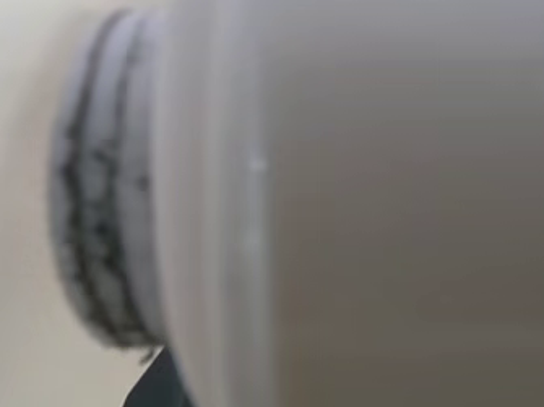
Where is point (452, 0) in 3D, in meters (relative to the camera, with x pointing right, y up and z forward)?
(0.017, 0.019, 0.058)

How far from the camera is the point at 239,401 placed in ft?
0.204

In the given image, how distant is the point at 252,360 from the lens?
0.202ft

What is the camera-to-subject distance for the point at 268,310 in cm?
6.0

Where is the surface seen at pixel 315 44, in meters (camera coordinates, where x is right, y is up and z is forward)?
(0.004, 0.015, 0.060)

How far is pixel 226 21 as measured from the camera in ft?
0.201

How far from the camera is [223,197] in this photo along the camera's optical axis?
62mm

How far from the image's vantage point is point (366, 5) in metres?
0.060

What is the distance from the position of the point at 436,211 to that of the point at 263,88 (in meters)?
0.019

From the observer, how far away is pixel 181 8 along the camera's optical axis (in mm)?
65

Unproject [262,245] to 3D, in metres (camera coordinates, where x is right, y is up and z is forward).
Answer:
(-0.001, -0.004, 0.060)

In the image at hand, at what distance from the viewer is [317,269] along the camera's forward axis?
2.32 inches

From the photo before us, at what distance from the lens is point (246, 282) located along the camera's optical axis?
0.061 m
